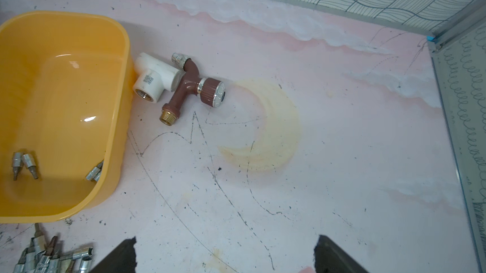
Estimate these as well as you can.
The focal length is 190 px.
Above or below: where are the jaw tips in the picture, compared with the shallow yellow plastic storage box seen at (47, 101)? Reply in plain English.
The jaw tips appear below the shallow yellow plastic storage box seen at (47, 101) in the picture.

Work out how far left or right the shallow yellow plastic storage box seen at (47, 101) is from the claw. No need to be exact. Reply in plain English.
Measured sideways from the fingers, the position of the shallow yellow plastic storage box seen at (47, 101) is 261 mm left.

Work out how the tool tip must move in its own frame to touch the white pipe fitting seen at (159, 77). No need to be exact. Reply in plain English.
In the gripper frame, the offset from the fingertips to the white pipe fitting seen at (159, 77) is 95 mm left, 39 mm up and 220 mm forward.

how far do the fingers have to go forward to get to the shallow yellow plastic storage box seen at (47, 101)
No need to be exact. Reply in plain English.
The approach-axis offset between the TCP and the shallow yellow plastic storage box seen at (47, 101) is 209 mm.

